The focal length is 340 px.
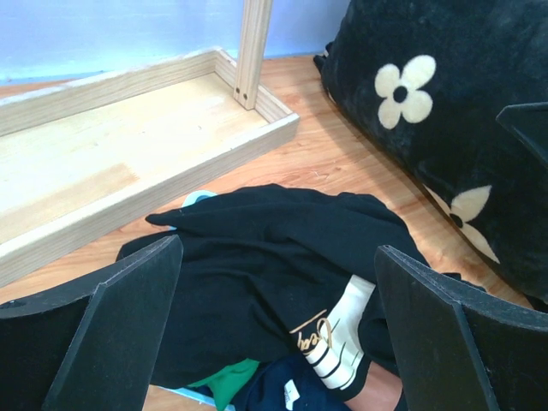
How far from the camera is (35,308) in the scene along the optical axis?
69mm

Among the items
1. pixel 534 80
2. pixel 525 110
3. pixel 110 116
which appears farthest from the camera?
pixel 110 116

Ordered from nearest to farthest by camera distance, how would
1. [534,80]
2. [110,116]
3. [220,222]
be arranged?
[220,222], [534,80], [110,116]

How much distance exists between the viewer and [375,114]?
1.820 feet

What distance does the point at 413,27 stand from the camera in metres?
0.474

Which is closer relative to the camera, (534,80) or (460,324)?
(460,324)

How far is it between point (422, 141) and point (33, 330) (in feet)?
1.739

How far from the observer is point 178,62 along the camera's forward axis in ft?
1.959

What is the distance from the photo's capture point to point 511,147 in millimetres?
408

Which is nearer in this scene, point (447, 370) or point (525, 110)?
point (447, 370)

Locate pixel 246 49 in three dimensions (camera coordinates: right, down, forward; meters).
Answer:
(-0.055, -0.263, 0.549)

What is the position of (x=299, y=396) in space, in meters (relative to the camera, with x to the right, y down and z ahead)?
(0.015, 0.141, 0.249)

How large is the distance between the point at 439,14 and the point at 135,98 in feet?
1.609

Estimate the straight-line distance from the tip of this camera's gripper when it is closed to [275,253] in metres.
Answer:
0.129

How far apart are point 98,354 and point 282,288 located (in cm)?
19.6

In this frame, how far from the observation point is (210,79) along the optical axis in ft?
2.138

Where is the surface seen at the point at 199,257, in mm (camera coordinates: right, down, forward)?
(-66, 40, 276)

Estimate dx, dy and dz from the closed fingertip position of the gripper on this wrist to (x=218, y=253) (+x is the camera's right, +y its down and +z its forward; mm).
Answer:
(-49, 19, 129)

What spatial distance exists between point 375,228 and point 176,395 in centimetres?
26.6

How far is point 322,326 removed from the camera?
0.266 m

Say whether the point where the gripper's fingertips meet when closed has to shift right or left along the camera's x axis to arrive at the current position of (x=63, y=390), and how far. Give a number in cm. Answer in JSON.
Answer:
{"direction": "left", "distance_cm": 4.7}

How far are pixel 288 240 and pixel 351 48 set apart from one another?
17.08 inches

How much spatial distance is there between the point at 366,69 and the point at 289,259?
0.402 meters

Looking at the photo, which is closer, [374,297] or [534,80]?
[374,297]

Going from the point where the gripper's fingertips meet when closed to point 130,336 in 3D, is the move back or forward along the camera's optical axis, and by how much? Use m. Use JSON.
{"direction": "back", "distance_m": 0.048}

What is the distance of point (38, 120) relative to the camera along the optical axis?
1.607 feet

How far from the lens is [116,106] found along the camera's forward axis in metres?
0.552
